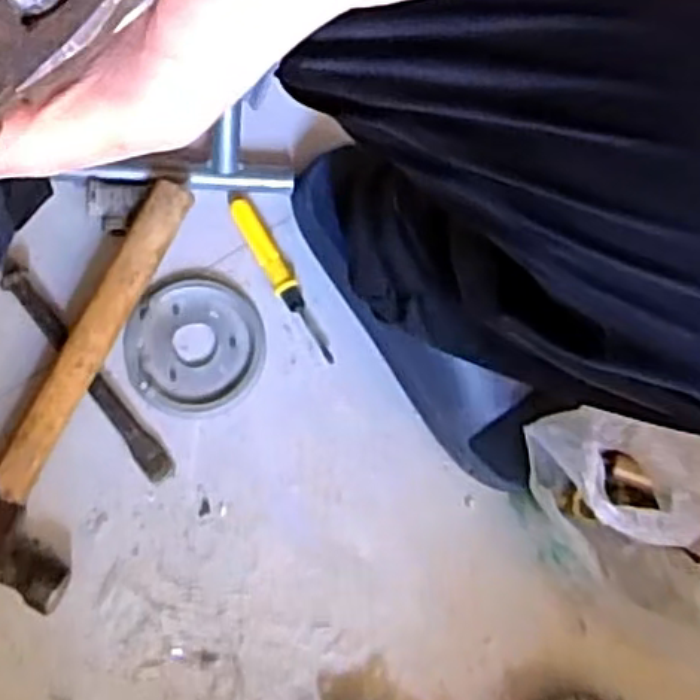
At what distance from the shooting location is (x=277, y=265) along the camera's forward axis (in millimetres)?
692

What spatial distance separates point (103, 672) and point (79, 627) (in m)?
0.03

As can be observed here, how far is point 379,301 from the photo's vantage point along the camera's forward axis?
589mm

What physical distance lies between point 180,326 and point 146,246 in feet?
0.24

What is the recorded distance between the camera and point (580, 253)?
0.29 meters

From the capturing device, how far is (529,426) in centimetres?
61.7

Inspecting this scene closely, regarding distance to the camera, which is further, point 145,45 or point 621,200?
point 621,200

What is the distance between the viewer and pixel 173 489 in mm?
663

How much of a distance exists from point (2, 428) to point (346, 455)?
0.809 ft

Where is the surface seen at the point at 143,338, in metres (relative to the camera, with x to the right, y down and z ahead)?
(-0.156, -0.009, 0.683)

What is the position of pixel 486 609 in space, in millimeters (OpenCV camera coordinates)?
(87, 170, 674)

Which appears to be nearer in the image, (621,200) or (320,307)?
(621,200)

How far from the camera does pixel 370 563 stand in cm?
66.9

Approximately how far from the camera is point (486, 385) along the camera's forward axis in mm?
628

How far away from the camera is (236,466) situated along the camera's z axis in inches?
26.43

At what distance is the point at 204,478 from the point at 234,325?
0.11 metres

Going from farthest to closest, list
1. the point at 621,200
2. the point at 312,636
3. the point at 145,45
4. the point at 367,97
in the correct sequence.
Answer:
the point at 312,636 → the point at 367,97 → the point at 621,200 → the point at 145,45

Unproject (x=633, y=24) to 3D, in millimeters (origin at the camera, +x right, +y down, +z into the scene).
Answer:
(84, -97, 273)

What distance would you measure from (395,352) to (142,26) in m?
0.50

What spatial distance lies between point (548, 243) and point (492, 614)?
42.4cm

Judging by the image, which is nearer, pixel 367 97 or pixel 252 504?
pixel 367 97

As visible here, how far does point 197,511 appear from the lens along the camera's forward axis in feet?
2.17

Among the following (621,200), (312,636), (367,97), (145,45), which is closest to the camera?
(145,45)
